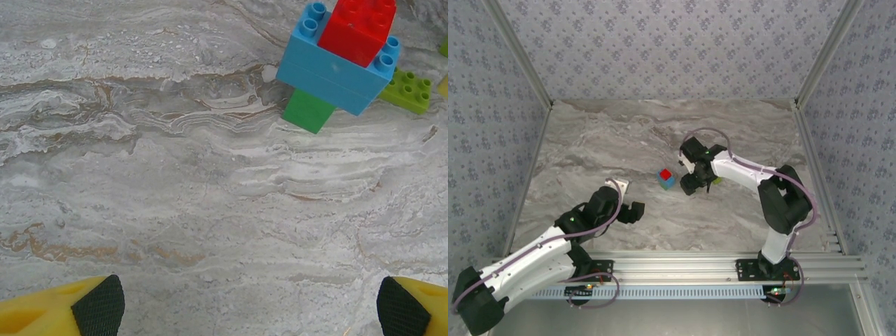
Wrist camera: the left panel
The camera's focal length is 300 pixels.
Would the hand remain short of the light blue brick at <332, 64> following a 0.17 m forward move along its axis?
No.
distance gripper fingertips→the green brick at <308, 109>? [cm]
16.0 cm.
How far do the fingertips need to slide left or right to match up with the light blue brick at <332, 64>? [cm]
Right 4.9 cm.
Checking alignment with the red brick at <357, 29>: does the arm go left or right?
Right.
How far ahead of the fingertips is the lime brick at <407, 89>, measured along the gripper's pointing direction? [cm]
20.2 cm.
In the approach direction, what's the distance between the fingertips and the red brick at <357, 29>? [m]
0.103 m.
